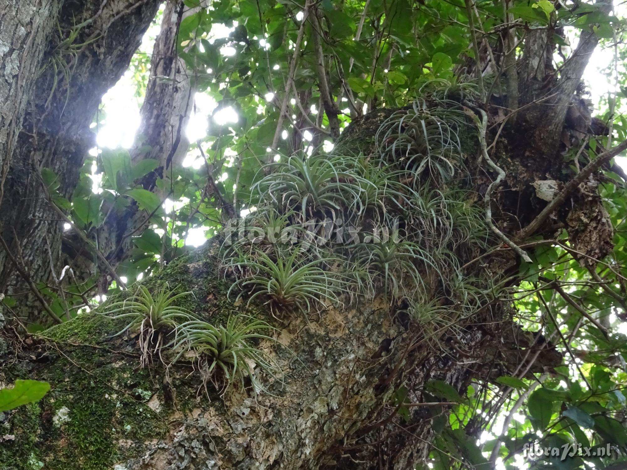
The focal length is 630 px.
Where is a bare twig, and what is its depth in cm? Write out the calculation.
Position in the image: (323, 77)
Edges: (313, 9), (335, 137)
Apparent size = √((335 - 313)² + (137 - 9)²) = 130 px
Real size ≈ 40.0 cm
Distance from the camera = focal length × real size / apparent size = 630 × 40.0 / 130 = 193.8 cm
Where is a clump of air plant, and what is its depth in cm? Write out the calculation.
Position in the image: (227, 351)
Edges: (177, 338), (280, 368)
Apparent size = √((280 - 177)² + (368 - 338)²) = 107 px
Real size ≈ 20.5 cm
Distance from the camera = focal length × real size / apparent size = 630 × 20.5 / 107 = 120.7 cm
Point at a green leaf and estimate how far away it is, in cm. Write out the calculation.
Position in the image: (444, 391)
Edges: (427, 382), (463, 400)
Apparent size = √((463 - 427)² + (400 - 382)²) = 40 px
Real size ≈ 10.7 cm
Distance from the camera = focal length × real size / apparent size = 630 × 10.7 / 40 = 168.5 cm
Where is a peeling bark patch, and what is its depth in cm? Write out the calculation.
Position in the image: (589, 227)
Edges: (586, 185), (593, 267)
Apparent size = √((593 - 586)² + (267 - 185)²) = 82 px
Real size ≈ 21.8 cm
Distance from the camera = focal length × real size / apparent size = 630 × 21.8 / 82 = 167.5 cm
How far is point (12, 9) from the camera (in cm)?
129.1
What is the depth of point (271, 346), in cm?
128.4
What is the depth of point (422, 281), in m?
1.515
